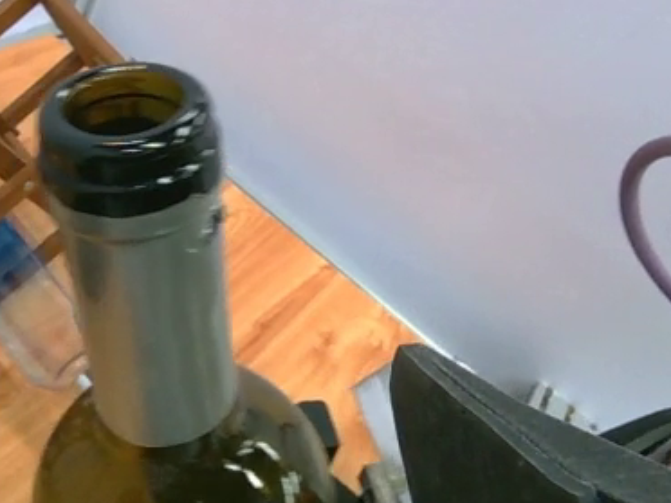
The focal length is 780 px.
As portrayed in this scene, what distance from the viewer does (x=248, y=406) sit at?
162 mm

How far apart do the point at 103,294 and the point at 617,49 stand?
71.6 cm

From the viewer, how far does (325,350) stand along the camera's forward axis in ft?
2.614

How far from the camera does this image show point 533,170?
32.91 inches

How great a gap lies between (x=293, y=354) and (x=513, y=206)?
283mm

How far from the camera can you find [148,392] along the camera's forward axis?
0.458 ft

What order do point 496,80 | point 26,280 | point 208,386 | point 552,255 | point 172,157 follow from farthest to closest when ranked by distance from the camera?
point 552,255, point 496,80, point 26,280, point 208,386, point 172,157

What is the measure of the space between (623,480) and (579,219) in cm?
78.0

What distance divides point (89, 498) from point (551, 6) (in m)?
0.711

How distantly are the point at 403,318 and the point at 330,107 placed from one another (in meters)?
0.272

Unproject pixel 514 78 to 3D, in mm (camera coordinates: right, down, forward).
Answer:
(169, -168, 802)

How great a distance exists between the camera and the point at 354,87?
87.5 centimetres

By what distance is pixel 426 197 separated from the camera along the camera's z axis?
0.898m

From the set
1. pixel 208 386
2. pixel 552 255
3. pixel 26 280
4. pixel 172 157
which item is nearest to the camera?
pixel 172 157

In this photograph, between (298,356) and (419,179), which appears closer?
(298,356)

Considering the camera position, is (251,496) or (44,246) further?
(44,246)

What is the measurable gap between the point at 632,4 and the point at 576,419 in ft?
1.455

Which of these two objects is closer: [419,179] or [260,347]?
[260,347]

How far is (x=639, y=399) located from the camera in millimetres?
899

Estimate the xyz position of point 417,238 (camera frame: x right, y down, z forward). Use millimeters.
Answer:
(89, -14, 925)

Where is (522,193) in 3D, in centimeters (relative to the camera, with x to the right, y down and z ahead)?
(18.6, -5.9, 84.9)

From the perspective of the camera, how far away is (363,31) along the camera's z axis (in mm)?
841

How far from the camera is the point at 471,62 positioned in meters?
0.812
